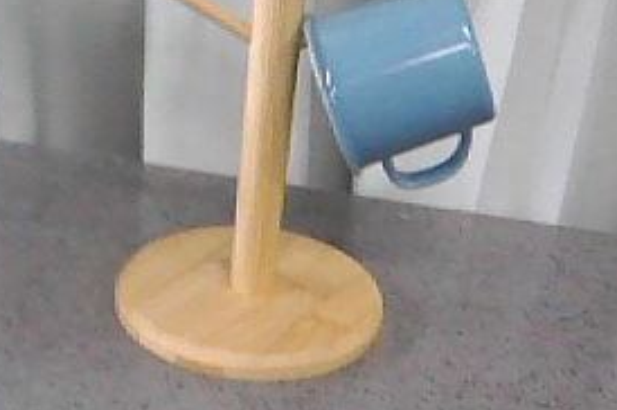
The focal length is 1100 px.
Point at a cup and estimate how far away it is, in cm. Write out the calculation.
Position in the image: (397, 61)
Opposite edges: (328, 113), (483, 66)
Span in pixels = sqrt((483 - 328)^2 + (113 - 66)^2) = 162 px
Real span ≈ 6.7 cm
Depth = focal length * real span / span in pixels = 1100 * 6.7 / 162 = 45.5 cm
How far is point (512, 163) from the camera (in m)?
0.642
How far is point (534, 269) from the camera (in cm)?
60.7
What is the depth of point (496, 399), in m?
0.501
